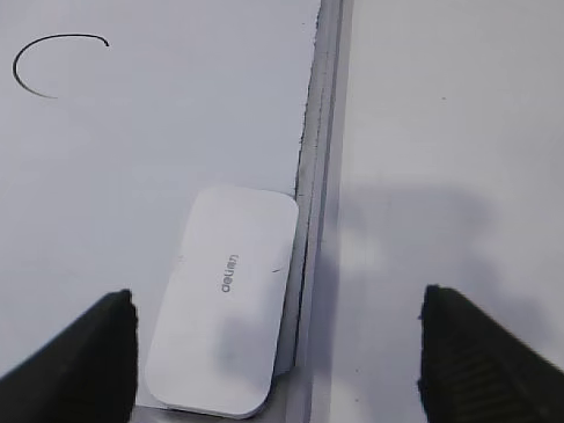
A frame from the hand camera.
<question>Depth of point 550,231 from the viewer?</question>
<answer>Roughly 36.7 cm from the viewpoint.</answer>
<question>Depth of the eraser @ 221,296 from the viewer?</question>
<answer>Roughly 28.8 cm from the viewpoint.</answer>
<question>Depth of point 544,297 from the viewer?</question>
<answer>Roughly 33.8 cm from the viewpoint.</answer>
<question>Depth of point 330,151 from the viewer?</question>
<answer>Roughly 40.2 cm from the viewpoint.</answer>
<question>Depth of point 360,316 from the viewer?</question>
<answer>Roughly 32.7 cm from the viewpoint.</answer>
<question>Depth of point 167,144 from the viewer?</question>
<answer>Roughly 39.1 cm from the viewpoint.</answer>
